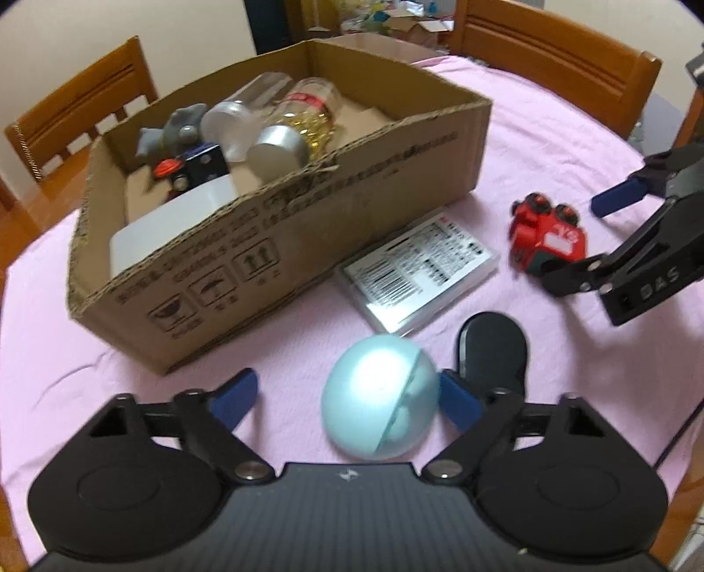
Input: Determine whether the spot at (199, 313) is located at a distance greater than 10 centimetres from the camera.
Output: Yes.
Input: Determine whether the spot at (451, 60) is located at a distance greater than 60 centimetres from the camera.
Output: No.
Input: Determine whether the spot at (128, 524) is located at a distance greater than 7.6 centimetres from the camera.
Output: No.
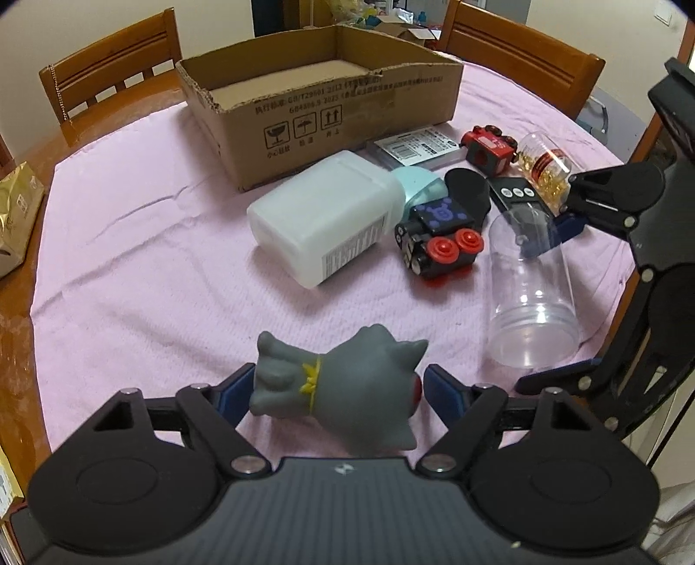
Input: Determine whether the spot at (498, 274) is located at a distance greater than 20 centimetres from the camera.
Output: No.
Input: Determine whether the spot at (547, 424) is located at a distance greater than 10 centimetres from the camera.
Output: No.
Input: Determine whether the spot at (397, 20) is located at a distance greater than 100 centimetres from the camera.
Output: Yes.
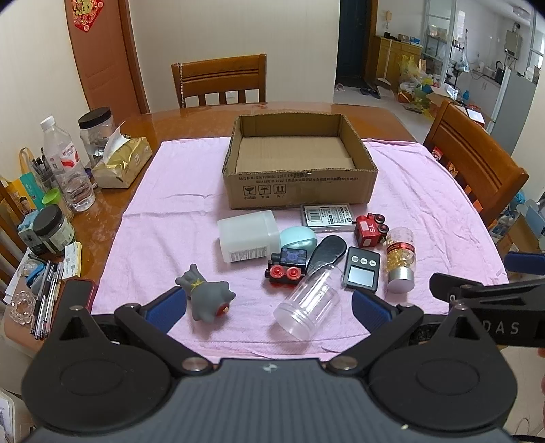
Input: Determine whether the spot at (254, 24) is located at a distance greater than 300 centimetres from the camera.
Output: No.
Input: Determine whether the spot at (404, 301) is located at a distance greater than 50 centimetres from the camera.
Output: No.
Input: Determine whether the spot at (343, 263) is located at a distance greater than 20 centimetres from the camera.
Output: Yes.
